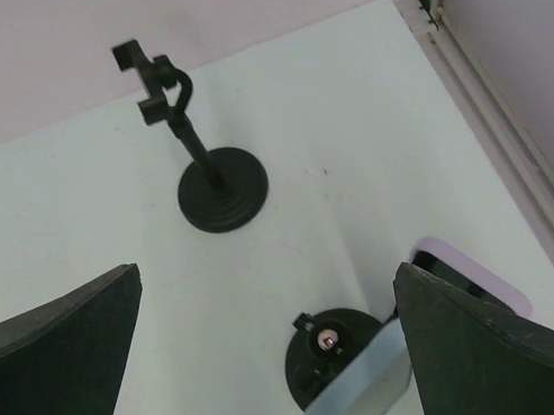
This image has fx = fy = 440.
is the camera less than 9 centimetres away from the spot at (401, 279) no
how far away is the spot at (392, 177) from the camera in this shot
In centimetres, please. 52 centimetres
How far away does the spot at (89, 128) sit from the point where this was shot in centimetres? 65 centimetres
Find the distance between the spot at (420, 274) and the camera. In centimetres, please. 13 centimetres
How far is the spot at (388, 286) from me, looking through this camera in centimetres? 46 centimetres
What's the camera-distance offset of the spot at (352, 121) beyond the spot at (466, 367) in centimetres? 47 centimetres
